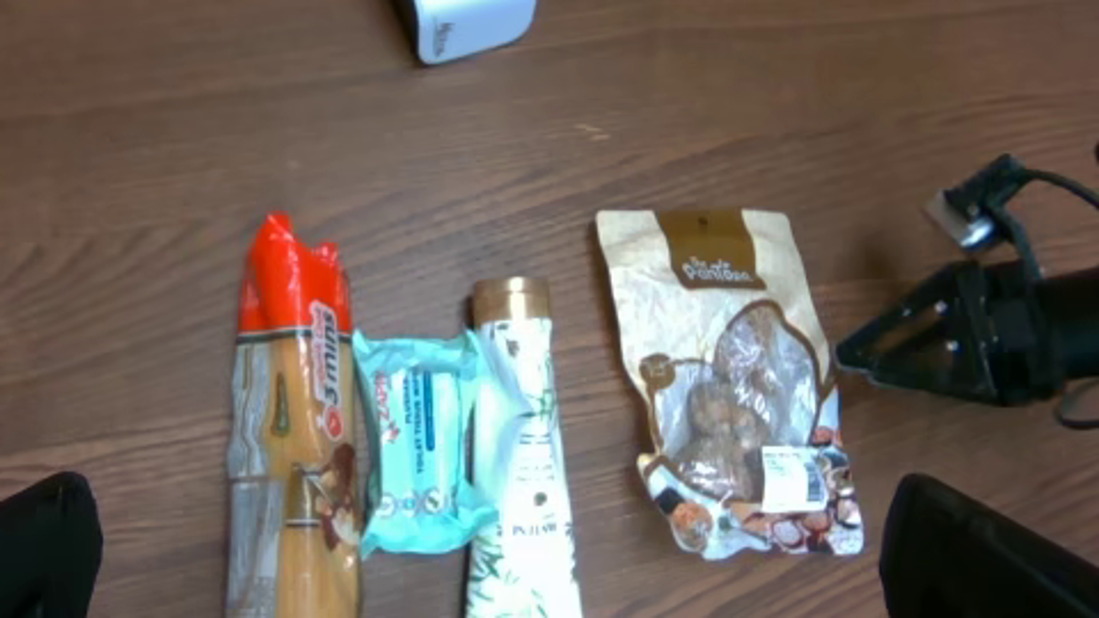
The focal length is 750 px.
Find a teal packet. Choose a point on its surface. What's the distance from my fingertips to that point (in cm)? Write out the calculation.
Where the fingertips would meet: at (471, 517), depth ≈ 9.5 cm
Teal packet: at (422, 376), depth ≈ 43.7 cm
Ahead = object depth - fingertip depth = 43.7 - 9.5 = 34.2 cm
Right of the fingertips ≈ -3.2 cm
Down from the fingertips ≈ 3.8 cm
Distance = sqrt(ahead^2 + right^2 + down^2) = sqrt(34.2^2 + (-3.2)^2 + 3.8^2) = 34.6 cm
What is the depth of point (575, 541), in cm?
45.2
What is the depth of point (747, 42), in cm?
59.3
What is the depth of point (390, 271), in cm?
48.5
